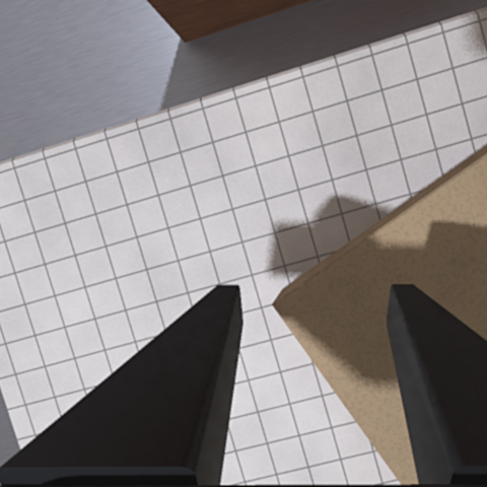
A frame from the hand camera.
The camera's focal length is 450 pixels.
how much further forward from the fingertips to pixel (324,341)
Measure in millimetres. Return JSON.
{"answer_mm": 34}
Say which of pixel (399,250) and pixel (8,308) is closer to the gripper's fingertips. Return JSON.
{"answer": "pixel (399,250)"}
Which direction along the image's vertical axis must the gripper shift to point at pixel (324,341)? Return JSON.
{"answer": "down"}
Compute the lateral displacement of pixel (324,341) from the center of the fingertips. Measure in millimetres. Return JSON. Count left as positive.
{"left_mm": -5}
